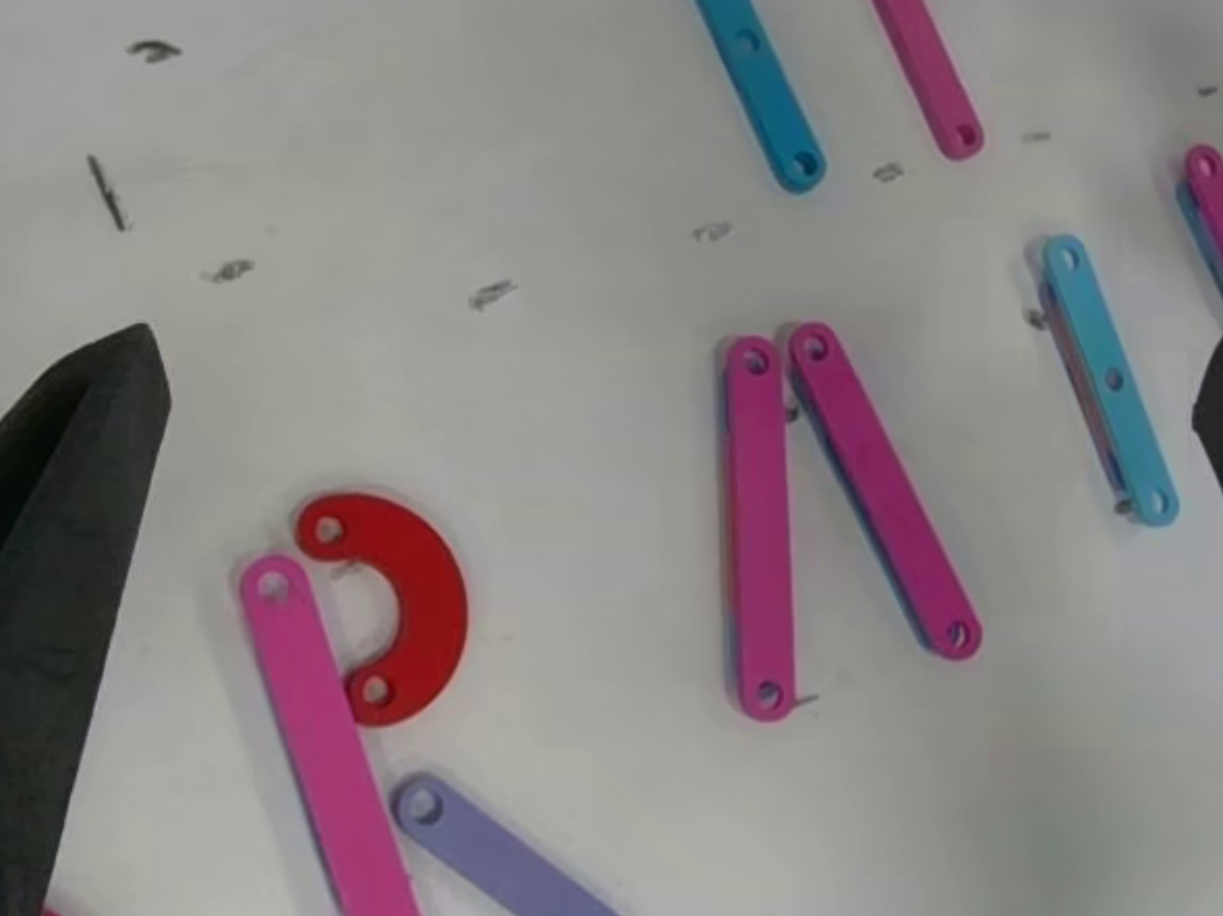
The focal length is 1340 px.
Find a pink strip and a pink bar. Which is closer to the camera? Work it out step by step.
Pink strip: at (291, 643), depth ≈ 38.7 cm
Pink bar: at (751, 374), depth ≈ 46.6 cm
Comparison: 38.7 < 46.6
Answer: pink strip
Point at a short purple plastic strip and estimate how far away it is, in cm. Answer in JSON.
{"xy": [448, 823], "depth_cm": 39.7}
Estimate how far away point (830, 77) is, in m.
0.517
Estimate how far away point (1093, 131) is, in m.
0.560
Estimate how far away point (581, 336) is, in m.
0.455
